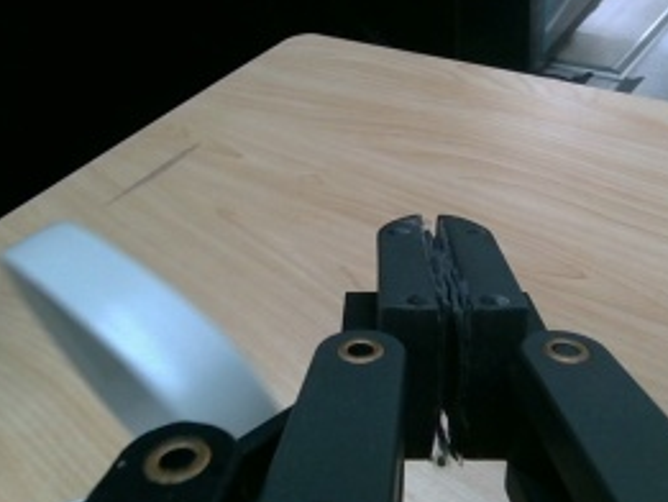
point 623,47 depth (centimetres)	158.4
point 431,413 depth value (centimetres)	8.2
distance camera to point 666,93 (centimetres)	137.8
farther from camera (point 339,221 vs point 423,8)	point 423,8
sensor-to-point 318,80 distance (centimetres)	50.7
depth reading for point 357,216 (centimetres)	36.2
